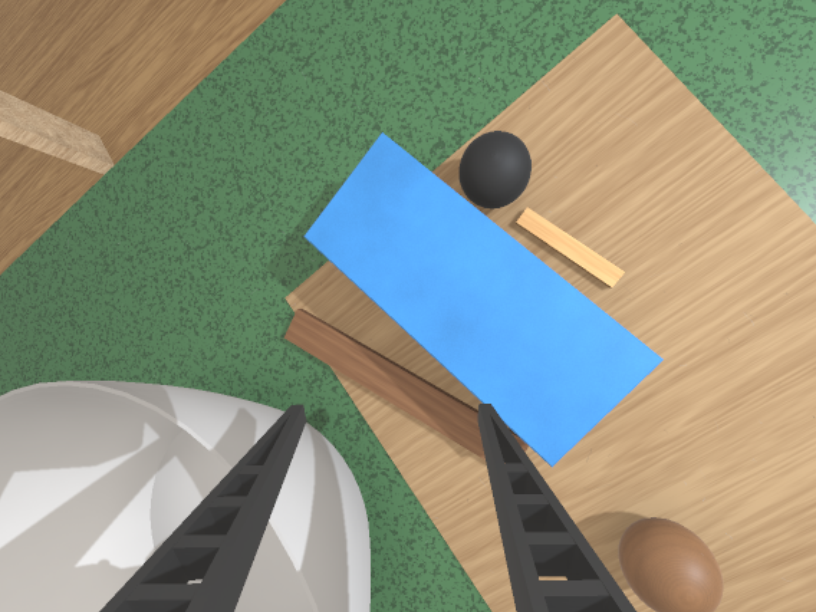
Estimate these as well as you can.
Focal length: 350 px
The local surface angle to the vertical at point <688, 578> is 68°.
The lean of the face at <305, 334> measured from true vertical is 90°.
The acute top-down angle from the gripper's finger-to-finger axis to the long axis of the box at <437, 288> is 42°.
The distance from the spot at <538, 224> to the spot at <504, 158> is 4.7 centimetres.
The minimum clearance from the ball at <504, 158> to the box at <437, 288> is 0.7 centimetres.
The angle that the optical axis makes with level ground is 74°.
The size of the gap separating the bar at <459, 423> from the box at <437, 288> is 0.7 centimetres.
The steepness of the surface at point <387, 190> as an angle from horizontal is 0°.
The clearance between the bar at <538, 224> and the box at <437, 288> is 1.6 centimetres.
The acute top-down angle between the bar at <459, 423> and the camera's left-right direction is 28°.
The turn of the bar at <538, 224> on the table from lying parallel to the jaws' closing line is 38°.
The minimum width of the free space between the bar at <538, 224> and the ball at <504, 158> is 0.9 centimetres.
